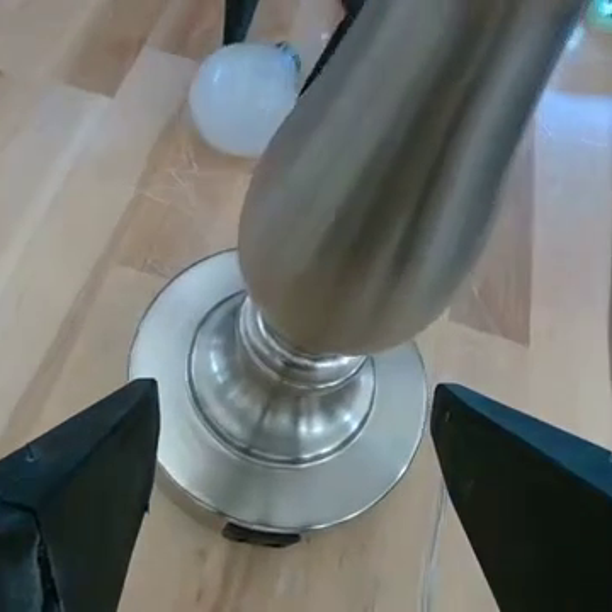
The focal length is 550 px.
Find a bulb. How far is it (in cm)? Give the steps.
Location: (243, 94)
Edges: (240, 155), (246, 43)
Apparent size = sqrt((246 - 240)^2 + (155 - 43)^2) = 112 px
True size ≈ 6.0 cm
Depth = focal length * true size / apparent size = 550 * 6.0 / 112 = 29.5 cm
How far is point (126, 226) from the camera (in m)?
0.29
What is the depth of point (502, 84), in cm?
8.7
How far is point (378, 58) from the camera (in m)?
0.10
